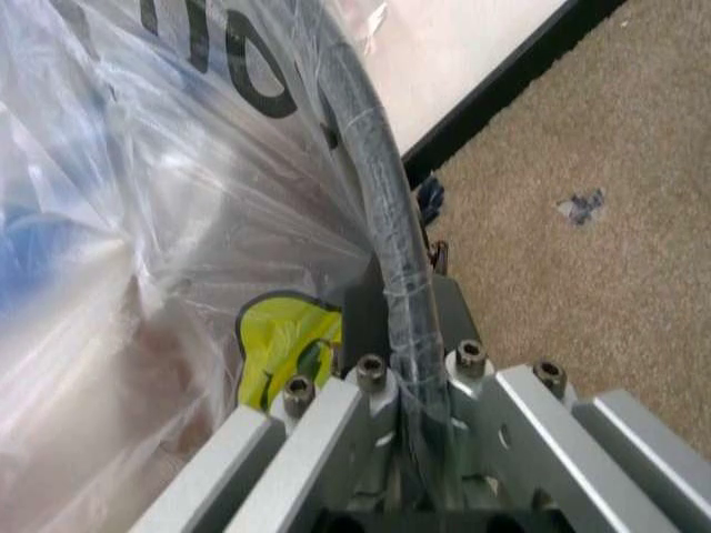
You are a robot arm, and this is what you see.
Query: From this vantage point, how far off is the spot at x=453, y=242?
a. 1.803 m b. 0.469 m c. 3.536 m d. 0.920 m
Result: b. 0.469 m
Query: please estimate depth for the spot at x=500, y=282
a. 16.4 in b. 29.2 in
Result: a. 16.4 in
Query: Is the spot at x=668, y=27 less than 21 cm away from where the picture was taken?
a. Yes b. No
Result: b. No
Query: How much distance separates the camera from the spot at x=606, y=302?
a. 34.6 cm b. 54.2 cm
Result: a. 34.6 cm
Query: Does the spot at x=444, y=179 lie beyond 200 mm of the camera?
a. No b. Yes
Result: b. Yes
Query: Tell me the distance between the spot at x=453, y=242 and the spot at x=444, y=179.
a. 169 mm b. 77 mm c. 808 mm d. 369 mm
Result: b. 77 mm
